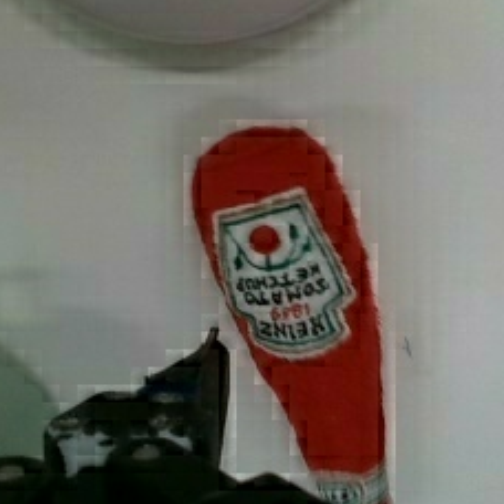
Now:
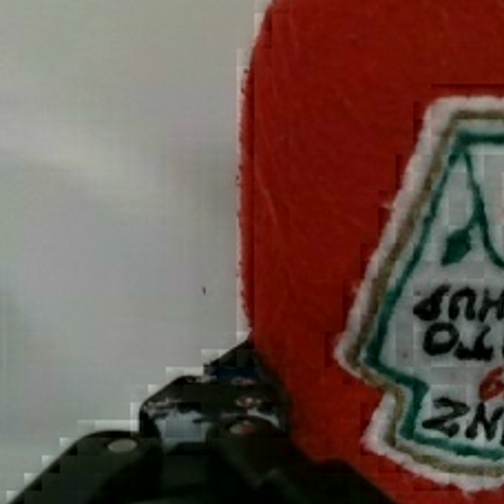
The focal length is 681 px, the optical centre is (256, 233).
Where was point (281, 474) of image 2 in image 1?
on the gripper
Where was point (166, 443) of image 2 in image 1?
on the gripper
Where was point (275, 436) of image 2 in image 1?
on the gripper
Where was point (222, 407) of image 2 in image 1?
on the gripper
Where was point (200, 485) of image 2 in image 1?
on the gripper
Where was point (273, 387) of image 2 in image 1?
on the gripper
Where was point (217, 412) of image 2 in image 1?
on the gripper
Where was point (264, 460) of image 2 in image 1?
on the gripper
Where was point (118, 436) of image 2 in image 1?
on the gripper
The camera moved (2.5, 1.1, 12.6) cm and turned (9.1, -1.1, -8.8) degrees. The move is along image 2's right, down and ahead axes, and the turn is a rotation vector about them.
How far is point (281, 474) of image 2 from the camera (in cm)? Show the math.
In image 1: it moves with the camera, so can't triangulate
Depth by eye ≈ 8.8 cm
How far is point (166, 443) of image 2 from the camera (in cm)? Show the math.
In image 1: it moves with the camera, so can't triangulate
Depth by eye ≈ 11.1 cm
